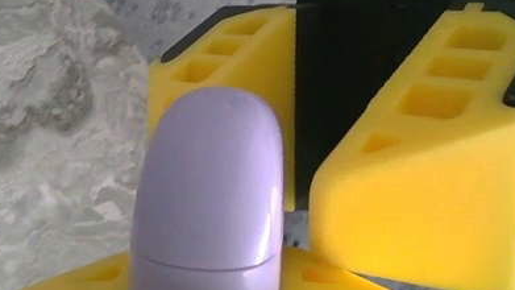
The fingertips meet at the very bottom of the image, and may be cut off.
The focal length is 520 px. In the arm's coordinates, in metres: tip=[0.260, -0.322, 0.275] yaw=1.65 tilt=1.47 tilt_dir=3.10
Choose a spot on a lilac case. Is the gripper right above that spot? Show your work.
Lilac case: pixel (207, 226)
Spot straight below the gripper: (204, 282)
Gap right in the image ≈ -0.024 m
Gap up in the image ≈ -0.015 m (measured in the arm's xy plane; from this camera angle, the point appears above the landing spot)
Image right, in the arm's axes = (cos(yaw), sin(yaw)) = (cos(1.65), sin(1.65)) = (-0.079, 0.997)
Image up, in the arm's axes = (-sin(yaw), cos(yaw)) = (-0.997, -0.079)
Move = gap right * image right + gap up * image up = -0.024 * (-0.079, 0.997) + (-0.015) * (-0.997, -0.079) = (0.017, -0.023) m
Goal = tip + move = (0.260, -0.322) + (0.017, -0.023) = (0.277, -0.345) m
Length of the move = sqrt(0.017^2 + (-0.023)^2) = 0.029 m
Lined up (within 0.02 m)? 0.029 >= 0.02, so no
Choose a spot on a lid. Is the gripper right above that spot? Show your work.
Lid: pixel (211, 146)
Spot straight below the gripper: (204, 282)
Gap right in the image ≈ -0.028 m
Gap up in the image ≈ -0.006 m (measured in the arm's xy plane; from this camera angle, the point appears above the landing spot)
Image right, in the arm's axes = (cos(yaw), sin(yaw)) = (cos(1.65), sin(1.65)) = (-0.079, 0.997)
Image up, in the arm's axes = (-sin(yaw), cos(yaw)) = (-0.997, -0.079)
Move = gap right * image right + gap up * image up = -0.028 * (-0.079, 0.997) + (-0.006) * (-0.997, -0.079) = (0.008, -0.027) m
Goal = tip + move = (0.260, -0.322) + (0.008, -0.027) = (0.268, -0.349) m
Length of the move = sqrt(0.008^2 + (-0.027)^2) = 0.028 m
Lined up (within 0.02 m)? 0.028 >= 0.02, so no
